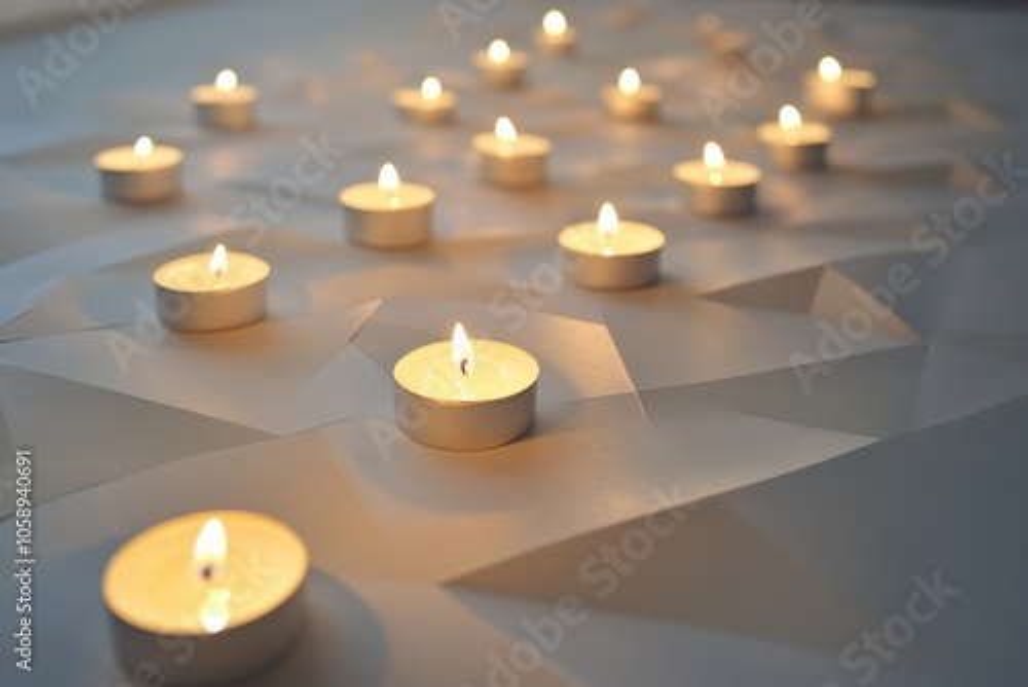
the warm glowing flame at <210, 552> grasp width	0.7 centimetres
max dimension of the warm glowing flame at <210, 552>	1.4 centimetres
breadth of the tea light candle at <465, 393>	3.7 centimetres
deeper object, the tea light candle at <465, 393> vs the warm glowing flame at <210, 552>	The tea light candle
